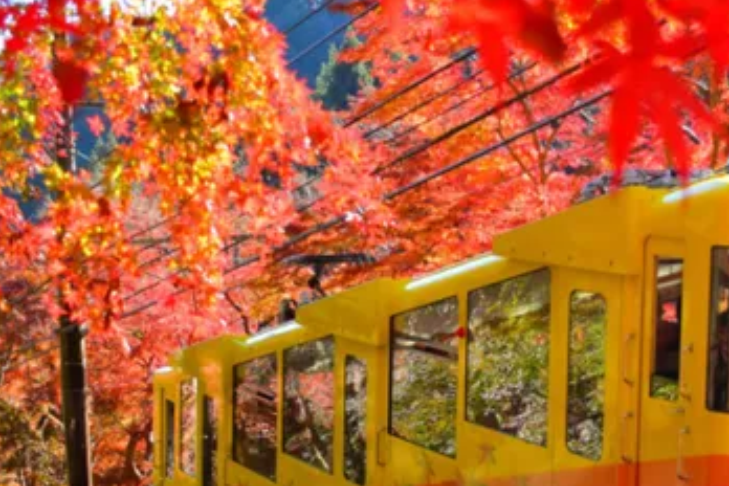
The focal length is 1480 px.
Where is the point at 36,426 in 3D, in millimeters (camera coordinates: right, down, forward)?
(-7069, 3985, 32840)

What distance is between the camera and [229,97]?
297 inches

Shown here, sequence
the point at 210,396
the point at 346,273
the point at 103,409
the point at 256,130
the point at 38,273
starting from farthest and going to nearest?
the point at 103,409, the point at 346,273, the point at 210,396, the point at 38,273, the point at 256,130

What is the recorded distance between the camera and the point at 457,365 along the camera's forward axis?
33.3 feet

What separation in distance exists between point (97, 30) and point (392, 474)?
16.5 feet

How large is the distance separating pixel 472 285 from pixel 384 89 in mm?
9652

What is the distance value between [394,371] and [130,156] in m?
3.79

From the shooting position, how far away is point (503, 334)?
9.63 metres

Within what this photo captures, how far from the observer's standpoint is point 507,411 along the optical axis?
9.56 meters

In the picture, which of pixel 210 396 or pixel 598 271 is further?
pixel 210 396

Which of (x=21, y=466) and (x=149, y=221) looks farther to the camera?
(x=21, y=466)

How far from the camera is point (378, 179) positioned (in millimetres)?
17287

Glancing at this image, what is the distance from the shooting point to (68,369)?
15359 millimetres

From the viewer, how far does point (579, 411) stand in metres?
8.84

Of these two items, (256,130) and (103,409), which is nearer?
(256,130)

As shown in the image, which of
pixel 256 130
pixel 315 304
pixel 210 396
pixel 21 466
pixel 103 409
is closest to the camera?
pixel 256 130

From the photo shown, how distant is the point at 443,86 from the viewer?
19.1m

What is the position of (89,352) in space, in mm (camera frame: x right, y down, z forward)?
(-4601, 1855, 25384)

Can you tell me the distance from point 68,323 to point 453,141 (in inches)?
228

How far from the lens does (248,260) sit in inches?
850

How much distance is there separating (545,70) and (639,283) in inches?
234

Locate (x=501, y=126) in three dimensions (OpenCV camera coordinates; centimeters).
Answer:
(169, -143, 1819)

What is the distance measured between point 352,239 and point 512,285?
32.0ft
